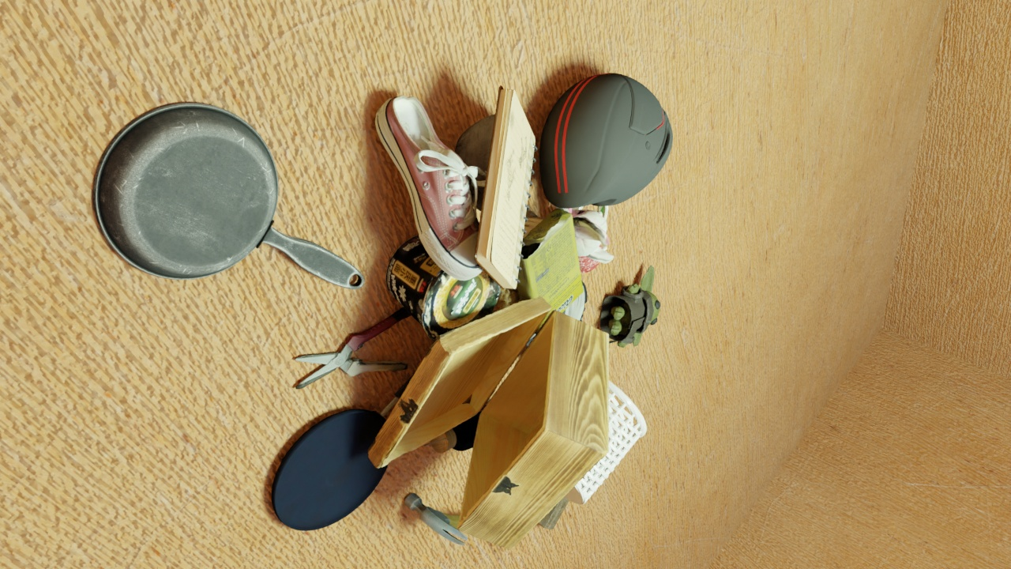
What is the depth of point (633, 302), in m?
1.432
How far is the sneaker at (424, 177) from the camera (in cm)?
88.1
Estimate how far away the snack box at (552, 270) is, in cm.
113.2
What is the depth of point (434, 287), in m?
0.944
